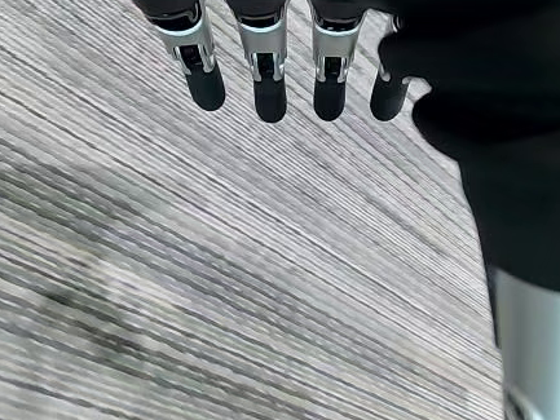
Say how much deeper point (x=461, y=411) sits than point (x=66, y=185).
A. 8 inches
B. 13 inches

A

